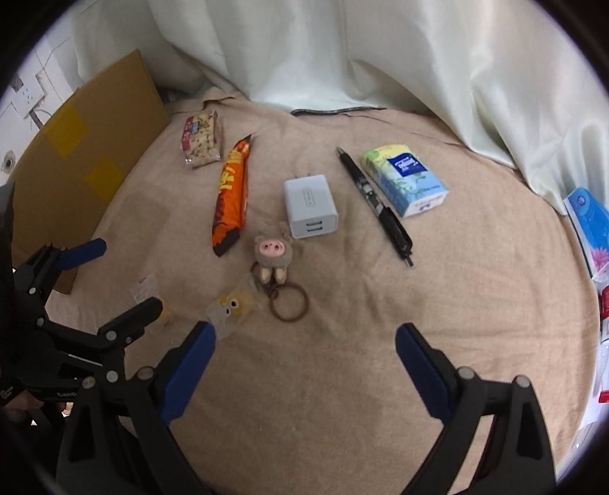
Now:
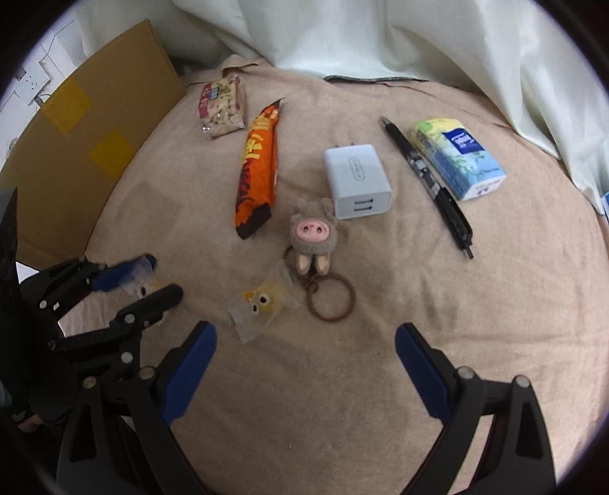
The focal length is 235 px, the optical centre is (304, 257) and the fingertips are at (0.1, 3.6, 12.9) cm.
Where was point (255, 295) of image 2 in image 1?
[227, 300]
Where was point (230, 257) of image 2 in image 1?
[208, 271]
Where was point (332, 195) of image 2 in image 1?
[288, 219]
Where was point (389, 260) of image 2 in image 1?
[336, 270]
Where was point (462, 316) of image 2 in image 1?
[403, 315]
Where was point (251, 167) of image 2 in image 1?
[224, 197]
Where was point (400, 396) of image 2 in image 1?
[351, 383]
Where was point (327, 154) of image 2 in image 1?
[286, 185]
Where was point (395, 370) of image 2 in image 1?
[345, 361]
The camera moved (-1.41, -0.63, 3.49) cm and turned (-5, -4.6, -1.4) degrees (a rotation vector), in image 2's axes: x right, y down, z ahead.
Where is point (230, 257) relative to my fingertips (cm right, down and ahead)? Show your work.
Match in image 1: (208, 271)
Lens distortion: small
Without the rotation = (208, 271) rotated by (5, 4.6, 1.4) degrees = (229, 248)
Disparity in y = 248 - 257 = -9 px, too small to triangulate
Depth by eye ≈ 15.8 cm
Right of the camera ≈ -5.2 cm
Down from the camera ≈ 0.0 cm
Offset = (right, down, depth) - fingertips = (-5.2, 0.0, 15.8) - (0.1, 3.6, 12.9) = (-5.3, -3.6, 2.9) cm
Would closing now pinch that exact spot? no
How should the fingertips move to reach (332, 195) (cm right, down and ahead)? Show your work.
Match in image 1: (288, 219)
Lens distortion: small
Without the rotation = (288, 219) rotated by (5, 4.6, 1.4) degrees = (308, 198)
Disparity in x = 308 - 332 = -24 px
Pixels from centre = 308 - 304 = 4 px
Depth = (focal length · move right - pixels from centre · move ahead) / disparity = (235 · (-1.41) - 4 · 3.49) / (-24) = (-331.35 - 13.96) / (-24) = -345.31 / (-24) = 14.4 cm
Right of the camera = (x - centre x) · depth / focal length = (332 - 304) · 14.4 / 235 = 1.7 cm
Down from the camera = (y - centre y) · depth / focal length = (195 - 257) · 14.4 / 235 = -3.8 cm
Offset = (right, down, depth) - fingertips = (1.7, -3.8, 14.4) - (0.1, 3.6, 12.9) = (1.6, -7.4, 1.5) cm
Would closing now pinch that exact spot? no
